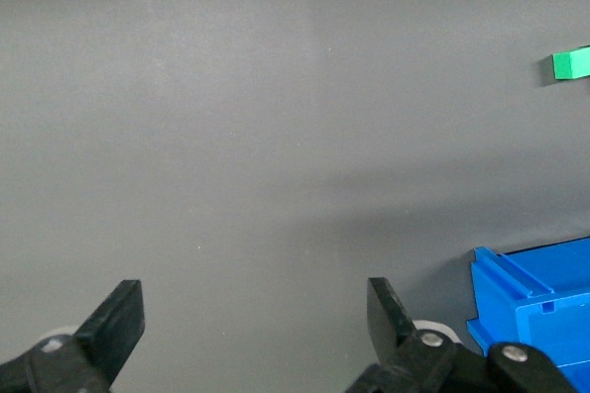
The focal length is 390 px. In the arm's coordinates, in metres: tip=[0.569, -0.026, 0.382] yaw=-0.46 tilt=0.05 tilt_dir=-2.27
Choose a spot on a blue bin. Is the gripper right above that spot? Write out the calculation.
Blue bin: at (533, 293)
Spot straight below the gripper: (277, 166)
Gap right in the picture: about 0.299 m
Gap up in the picture: about -0.137 m
Picture right, in the arm's axes = (cos(yaw), sin(yaw)) = (cos(-0.46), sin(-0.46)) = (0.896, -0.444)
Picture up, in the arm's axes = (-sin(yaw), cos(yaw)) = (0.444, 0.896)
Move = gap right * picture right + gap up * picture up = 0.299 * (0.896, -0.444) + (-0.137) * (0.444, 0.896) = (0.207, -0.256) m
Goal = tip + move = (0.569, -0.026) + (0.207, -0.256) = (0.776, -0.282) m
Distance to move = sqrt(0.207^2 + (-0.256)^2) = 0.329 m
Lined up (within 0.02 m)? 0.329 >= 0.02, so no
